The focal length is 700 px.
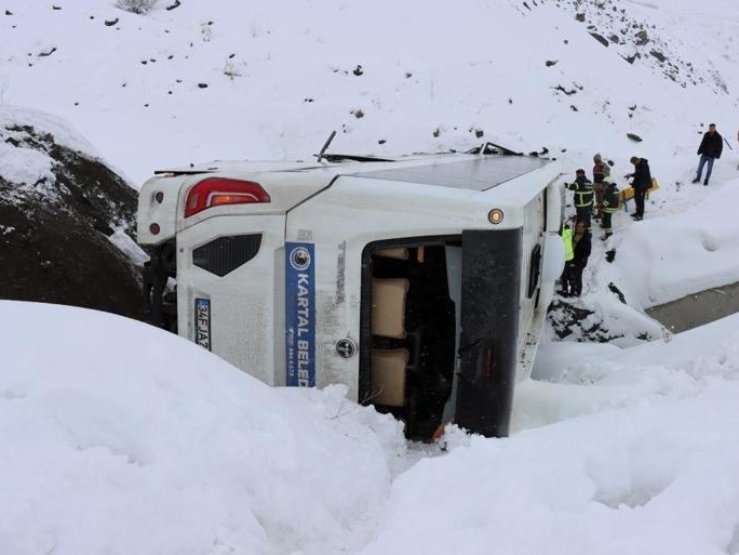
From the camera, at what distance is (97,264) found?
5.39 metres

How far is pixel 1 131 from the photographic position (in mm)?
6046

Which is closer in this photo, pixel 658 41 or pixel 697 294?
pixel 697 294

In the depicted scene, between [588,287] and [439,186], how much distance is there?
6.42 m

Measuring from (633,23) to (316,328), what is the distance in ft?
93.2

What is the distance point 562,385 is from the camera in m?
4.95

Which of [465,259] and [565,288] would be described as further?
[565,288]

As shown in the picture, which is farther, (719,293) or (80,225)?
(719,293)

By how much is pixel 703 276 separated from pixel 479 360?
17.8 ft

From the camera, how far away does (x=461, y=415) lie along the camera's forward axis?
3736 mm

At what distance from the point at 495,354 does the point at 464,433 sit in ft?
1.49

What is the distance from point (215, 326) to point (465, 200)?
5.17 ft

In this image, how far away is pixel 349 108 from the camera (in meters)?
15.6

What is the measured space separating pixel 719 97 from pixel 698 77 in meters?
2.13

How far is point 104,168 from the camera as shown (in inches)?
267

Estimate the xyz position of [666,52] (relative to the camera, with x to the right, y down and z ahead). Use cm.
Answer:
(1163, -881, 2751)

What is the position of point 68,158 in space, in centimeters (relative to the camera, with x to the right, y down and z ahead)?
(-276, -109, 636)

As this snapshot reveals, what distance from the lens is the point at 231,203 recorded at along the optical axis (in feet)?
12.7

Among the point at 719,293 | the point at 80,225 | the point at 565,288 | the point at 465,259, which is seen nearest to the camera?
the point at 465,259

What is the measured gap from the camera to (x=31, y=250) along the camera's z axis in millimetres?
5052

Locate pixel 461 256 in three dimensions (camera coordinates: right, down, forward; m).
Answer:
(0.48, -0.11, 3.62)

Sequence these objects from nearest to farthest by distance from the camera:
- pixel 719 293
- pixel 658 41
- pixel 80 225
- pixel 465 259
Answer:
1. pixel 465 259
2. pixel 80 225
3. pixel 719 293
4. pixel 658 41

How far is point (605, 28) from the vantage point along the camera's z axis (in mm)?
25687
